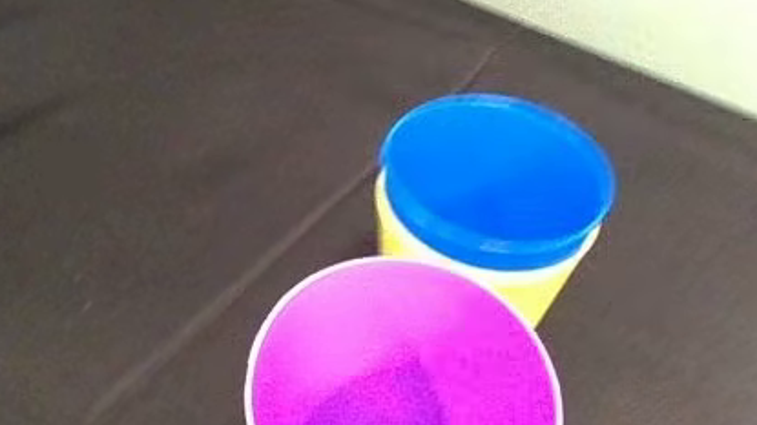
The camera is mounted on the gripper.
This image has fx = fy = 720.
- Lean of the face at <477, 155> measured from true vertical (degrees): 11
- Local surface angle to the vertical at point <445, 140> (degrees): 11
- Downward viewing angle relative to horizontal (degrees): 44
